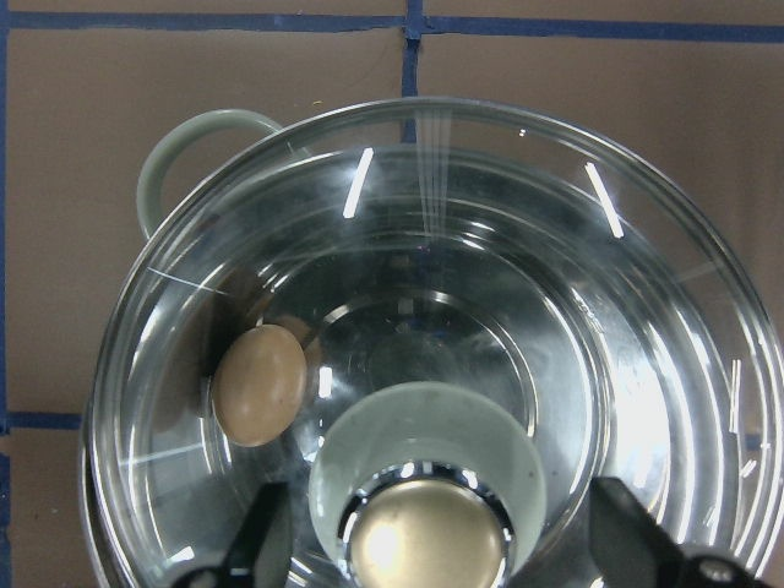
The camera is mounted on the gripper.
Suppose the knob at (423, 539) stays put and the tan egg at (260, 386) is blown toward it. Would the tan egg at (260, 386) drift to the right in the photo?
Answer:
yes
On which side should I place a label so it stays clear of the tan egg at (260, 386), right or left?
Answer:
right
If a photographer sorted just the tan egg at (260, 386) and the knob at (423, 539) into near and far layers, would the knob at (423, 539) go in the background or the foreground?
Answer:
the foreground
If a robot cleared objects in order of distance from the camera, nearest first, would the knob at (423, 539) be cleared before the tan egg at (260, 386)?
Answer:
yes
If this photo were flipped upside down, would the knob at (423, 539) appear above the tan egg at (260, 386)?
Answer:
yes
